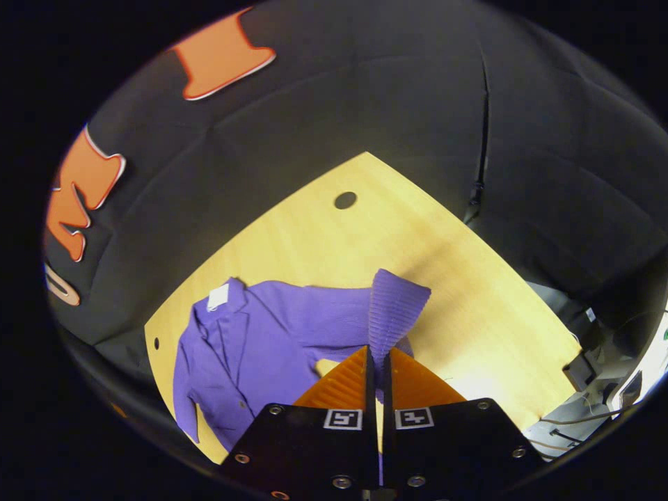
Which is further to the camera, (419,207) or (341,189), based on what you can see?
(341,189)

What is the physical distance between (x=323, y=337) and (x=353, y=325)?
0.056 metres

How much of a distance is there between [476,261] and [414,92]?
0.455 m

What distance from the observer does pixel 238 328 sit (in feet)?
1.360

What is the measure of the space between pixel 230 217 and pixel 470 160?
772 millimetres

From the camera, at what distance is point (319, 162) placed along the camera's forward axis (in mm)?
517

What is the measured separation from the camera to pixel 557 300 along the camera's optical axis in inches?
26.26

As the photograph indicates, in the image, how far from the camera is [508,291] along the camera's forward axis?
0.844 ft

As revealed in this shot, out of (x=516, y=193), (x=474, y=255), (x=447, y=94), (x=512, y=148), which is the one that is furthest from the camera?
(x=516, y=193)

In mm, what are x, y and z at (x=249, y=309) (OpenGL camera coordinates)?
(-179, -136, -426)

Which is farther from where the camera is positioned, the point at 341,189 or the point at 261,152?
the point at 341,189

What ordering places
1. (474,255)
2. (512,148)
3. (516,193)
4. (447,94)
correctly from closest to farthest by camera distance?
(474,255) → (447,94) → (512,148) → (516,193)

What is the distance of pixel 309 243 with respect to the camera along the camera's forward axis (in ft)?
1.538

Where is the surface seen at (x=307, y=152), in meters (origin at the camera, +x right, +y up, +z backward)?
(-0.070, 0.254, -0.469)

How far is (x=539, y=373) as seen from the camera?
0.163 meters

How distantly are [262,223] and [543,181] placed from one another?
87.6cm

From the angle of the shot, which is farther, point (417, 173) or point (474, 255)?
point (417, 173)

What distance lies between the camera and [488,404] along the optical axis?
0.051 metres

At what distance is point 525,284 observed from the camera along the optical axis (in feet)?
0.815

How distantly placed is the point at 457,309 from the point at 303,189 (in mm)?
500

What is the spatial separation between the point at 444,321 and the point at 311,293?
23.1 cm

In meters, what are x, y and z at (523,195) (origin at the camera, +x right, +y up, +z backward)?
(0.665, 0.237, -0.563)

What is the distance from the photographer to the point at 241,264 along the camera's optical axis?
525mm
